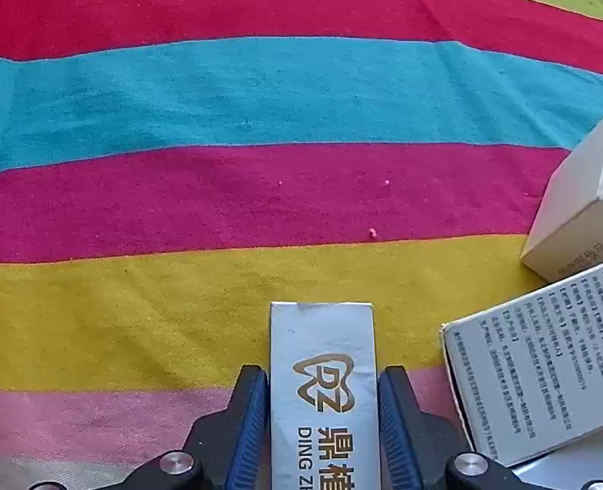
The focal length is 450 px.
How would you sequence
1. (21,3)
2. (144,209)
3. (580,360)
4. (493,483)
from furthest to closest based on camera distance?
(21,3) → (144,209) → (580,360) → (493,483)

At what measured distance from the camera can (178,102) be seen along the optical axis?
17.2 cm

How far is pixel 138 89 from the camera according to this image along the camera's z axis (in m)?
0.173

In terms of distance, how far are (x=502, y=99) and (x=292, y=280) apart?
0.134 m

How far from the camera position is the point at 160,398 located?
0.413ft

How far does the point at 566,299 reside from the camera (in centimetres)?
9.7

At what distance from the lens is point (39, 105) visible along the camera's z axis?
0.548ft

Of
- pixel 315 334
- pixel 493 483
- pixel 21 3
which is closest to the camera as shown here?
pixel 493 483

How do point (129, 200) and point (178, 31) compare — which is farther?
point (178, 31)

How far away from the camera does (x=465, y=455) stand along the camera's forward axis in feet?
0.253

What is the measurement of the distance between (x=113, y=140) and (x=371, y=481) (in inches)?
5.87

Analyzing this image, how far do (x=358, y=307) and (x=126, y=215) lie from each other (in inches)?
3.42

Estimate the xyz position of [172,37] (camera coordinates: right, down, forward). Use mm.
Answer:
(-61, -97, 188)

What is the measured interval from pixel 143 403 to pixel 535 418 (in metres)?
0.110

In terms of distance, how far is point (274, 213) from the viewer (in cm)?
15.5

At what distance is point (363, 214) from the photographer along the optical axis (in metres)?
0.157

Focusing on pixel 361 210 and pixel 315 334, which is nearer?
pixel 315 334

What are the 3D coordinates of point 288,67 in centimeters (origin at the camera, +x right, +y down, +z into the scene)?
(-0.6, -7.7, 18.4)

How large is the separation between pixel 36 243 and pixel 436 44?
0.199 m

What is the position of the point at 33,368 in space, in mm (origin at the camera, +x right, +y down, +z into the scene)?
(-89, 40, 124)

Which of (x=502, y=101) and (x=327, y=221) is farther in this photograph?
(x=502, y=101)

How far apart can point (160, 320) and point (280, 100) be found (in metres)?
0.098

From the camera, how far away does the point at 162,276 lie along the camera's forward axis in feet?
0.465
